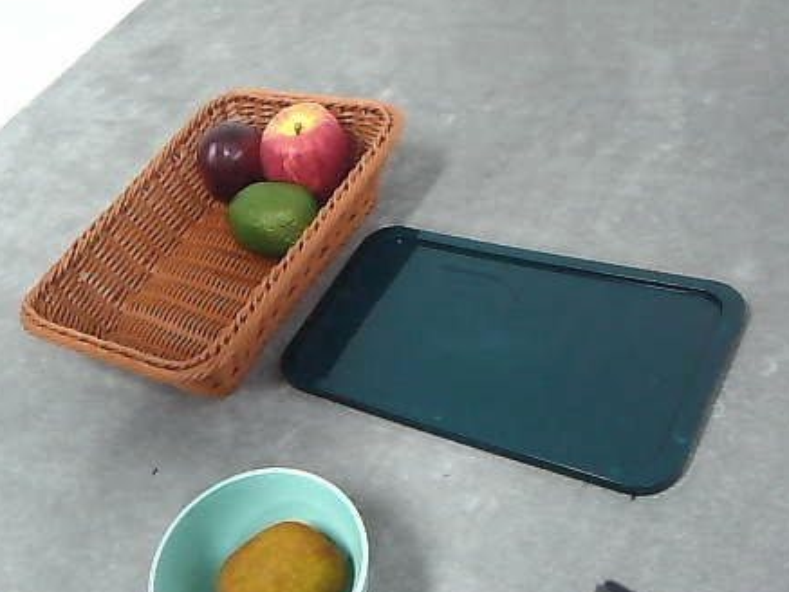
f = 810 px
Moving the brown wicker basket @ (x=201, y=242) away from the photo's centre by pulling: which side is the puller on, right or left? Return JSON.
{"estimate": "left"}
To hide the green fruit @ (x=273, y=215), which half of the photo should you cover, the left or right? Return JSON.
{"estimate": "left"}
